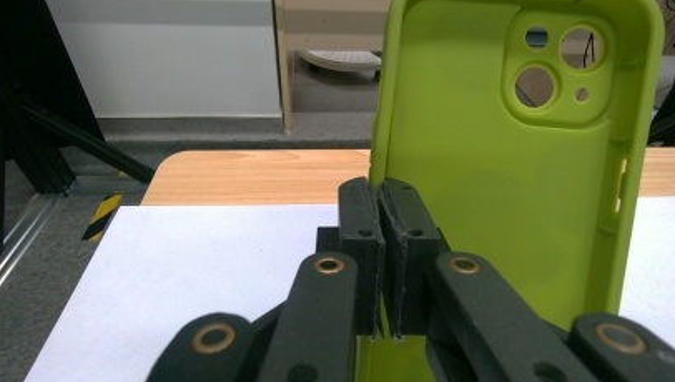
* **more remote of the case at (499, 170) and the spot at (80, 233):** spot at (80, 233)
